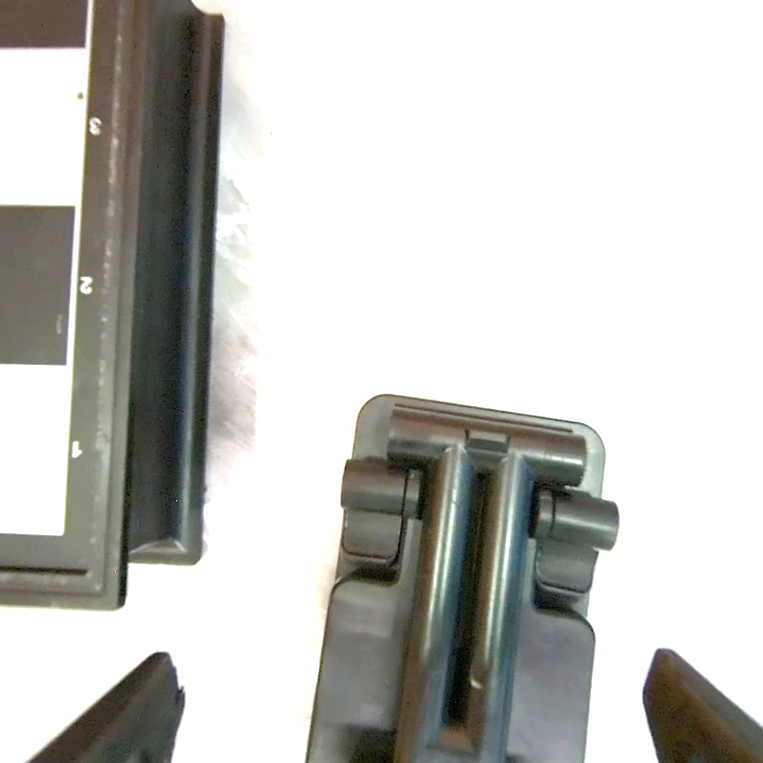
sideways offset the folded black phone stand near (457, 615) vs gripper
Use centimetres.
1.0 centimetres right
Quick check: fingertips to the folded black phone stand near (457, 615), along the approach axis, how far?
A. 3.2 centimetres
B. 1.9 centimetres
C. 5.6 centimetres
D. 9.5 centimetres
B.
